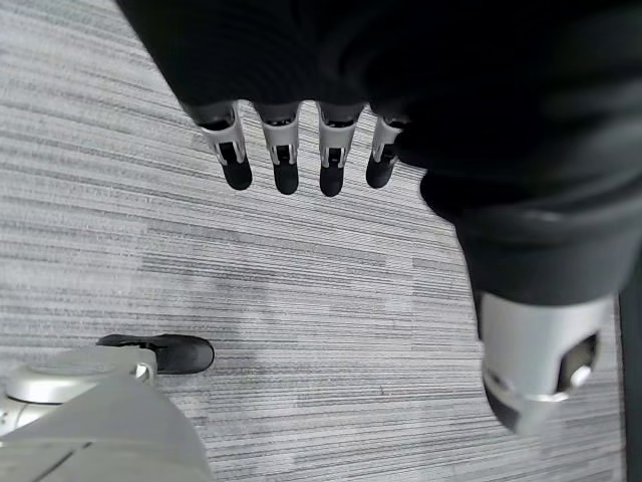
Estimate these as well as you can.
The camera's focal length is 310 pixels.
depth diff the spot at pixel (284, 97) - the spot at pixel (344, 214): -65.2 cm.
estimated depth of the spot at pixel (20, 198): 49.6 cm.
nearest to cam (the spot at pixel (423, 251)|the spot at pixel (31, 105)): The spot at pixel (31, 105).
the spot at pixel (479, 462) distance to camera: 81.5 cm.
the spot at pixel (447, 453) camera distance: 77.4 cm.
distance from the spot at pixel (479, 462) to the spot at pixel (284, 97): 101.4 cm.
